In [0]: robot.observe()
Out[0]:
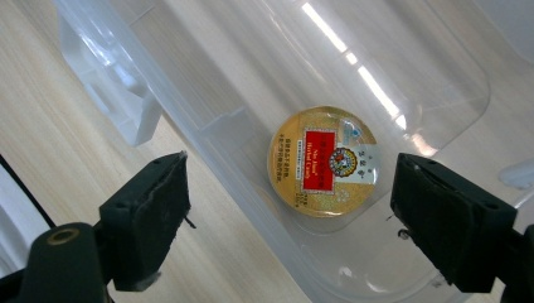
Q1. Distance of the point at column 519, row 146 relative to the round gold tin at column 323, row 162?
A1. approximately 14.9 cm

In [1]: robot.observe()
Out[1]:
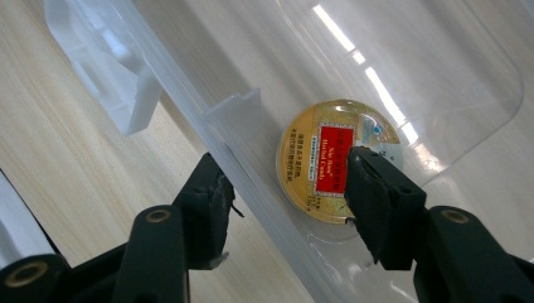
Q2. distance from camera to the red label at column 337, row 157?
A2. approximately 15.2 cm

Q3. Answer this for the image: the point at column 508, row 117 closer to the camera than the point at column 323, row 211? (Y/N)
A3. N

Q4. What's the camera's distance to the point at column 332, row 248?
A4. approximately 17.5 cm

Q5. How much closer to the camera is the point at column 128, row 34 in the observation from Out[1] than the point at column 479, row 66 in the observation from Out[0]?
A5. 11.9 cm

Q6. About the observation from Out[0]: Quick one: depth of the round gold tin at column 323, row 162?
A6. approximately 17.1 cm

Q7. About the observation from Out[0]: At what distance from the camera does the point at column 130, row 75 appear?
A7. approximately 9.7 cm

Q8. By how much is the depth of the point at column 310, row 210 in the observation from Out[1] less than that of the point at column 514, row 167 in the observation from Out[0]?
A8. 4.3 cm

